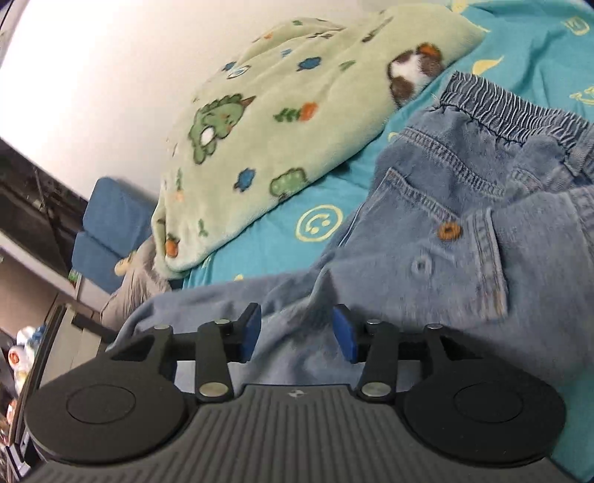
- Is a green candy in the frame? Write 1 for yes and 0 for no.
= 0
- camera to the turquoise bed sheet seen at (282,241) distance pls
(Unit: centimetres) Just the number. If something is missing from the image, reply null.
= 41.0
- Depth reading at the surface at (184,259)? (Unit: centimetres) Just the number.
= 64.3
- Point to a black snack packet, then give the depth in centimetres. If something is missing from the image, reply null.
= null
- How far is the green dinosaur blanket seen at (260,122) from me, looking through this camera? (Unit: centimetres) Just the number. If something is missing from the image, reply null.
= 48.6
